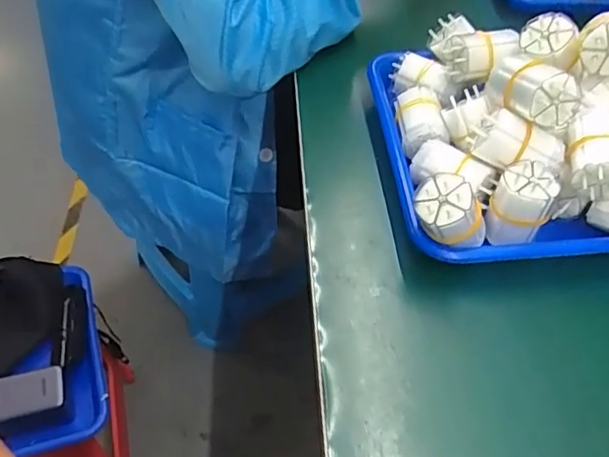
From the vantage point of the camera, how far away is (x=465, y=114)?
452 mm

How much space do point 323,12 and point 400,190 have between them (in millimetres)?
226

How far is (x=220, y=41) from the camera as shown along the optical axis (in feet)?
1.697

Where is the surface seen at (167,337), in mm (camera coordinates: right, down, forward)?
(-286, 228, 1171)

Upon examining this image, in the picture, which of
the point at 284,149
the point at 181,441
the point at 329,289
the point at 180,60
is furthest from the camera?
the point at 181,441

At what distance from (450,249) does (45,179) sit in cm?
150.9

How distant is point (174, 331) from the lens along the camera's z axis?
117.4cm

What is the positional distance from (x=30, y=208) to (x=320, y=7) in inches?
50.91

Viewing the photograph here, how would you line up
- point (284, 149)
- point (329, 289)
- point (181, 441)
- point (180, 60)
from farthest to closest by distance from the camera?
point (181, 441) → point (284, 149) → point (180, 60) → point (329, 289)

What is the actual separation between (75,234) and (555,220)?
1.252 meters

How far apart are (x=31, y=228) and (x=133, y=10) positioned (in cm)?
109.1

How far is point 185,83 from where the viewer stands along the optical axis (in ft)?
2.349

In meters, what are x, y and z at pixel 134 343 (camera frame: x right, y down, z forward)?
(-0.353, 0.239, 1.163)

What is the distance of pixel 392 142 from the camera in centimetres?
44.9

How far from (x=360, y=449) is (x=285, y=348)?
2.640ft

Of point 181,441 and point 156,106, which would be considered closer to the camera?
point 156,106

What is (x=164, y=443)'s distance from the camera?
3.434 feet

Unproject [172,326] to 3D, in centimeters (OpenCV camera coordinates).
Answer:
(-27.8, 20.7, 118.1)

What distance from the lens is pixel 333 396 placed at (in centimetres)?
34.6

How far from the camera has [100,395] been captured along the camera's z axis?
0.682m

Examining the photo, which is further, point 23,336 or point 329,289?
point 23,336

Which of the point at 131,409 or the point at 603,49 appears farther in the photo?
the point at 131,409

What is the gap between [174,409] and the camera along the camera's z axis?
108.6 centimetres
